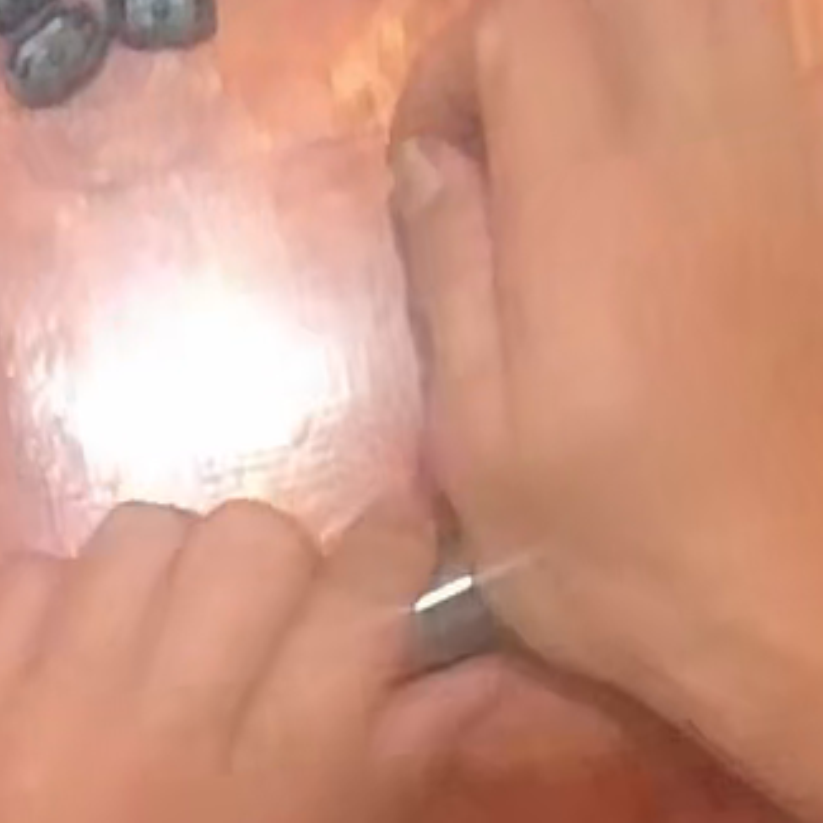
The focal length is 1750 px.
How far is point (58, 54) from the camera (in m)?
0.342
